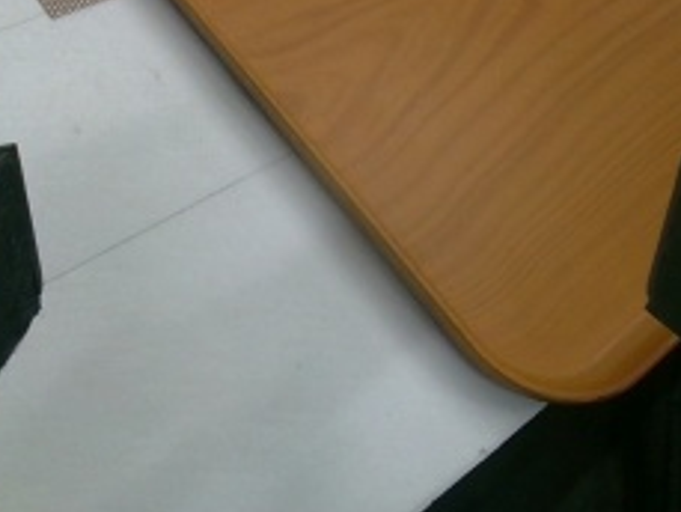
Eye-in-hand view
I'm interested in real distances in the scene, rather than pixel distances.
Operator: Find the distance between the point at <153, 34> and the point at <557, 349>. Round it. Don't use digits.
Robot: Seventeen centimetres.
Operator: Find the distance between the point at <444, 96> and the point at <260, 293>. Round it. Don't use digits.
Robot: Ten centimetres.
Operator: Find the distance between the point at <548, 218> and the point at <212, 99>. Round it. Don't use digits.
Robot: Twelve centimetres.
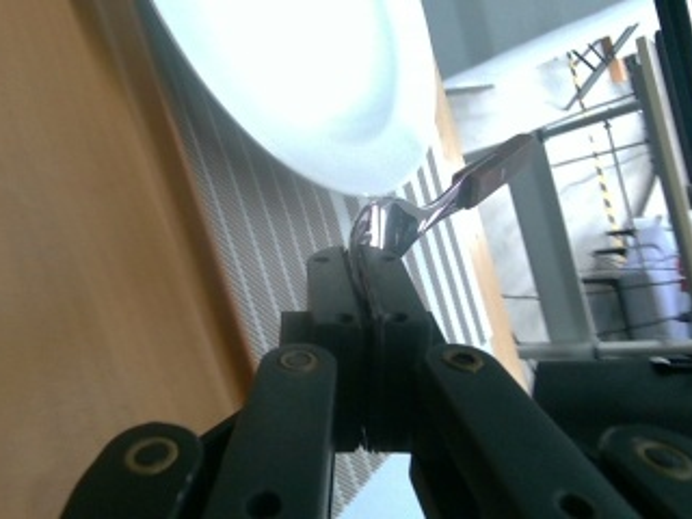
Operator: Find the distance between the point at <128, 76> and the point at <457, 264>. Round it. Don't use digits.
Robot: Twenty-seven centimetres.
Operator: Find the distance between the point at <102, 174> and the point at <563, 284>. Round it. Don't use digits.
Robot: One hundred fifty-two centimetres.
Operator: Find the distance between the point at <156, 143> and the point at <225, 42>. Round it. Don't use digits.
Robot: Six centimetres.
